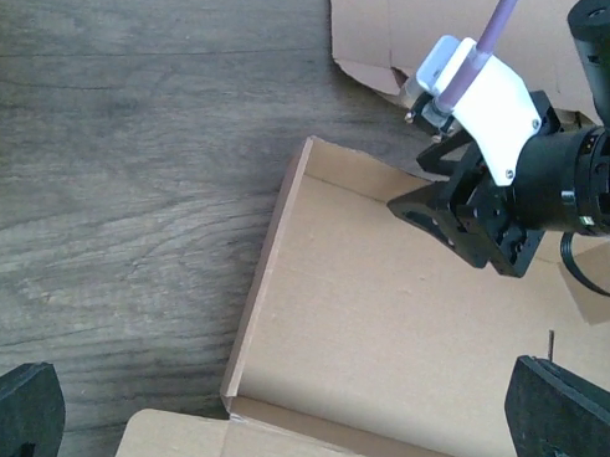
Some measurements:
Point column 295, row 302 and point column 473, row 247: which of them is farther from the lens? Point column 295, row 302.
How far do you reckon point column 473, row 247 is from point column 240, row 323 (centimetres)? 16.6 cm.
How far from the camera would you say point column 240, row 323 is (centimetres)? 34.9 cm.
